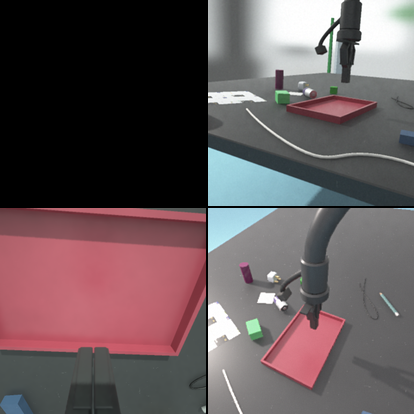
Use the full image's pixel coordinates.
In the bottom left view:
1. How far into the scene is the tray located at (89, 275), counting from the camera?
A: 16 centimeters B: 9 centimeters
A
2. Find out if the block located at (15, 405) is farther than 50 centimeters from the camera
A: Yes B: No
B
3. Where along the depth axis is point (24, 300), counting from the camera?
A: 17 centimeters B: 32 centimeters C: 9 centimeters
A
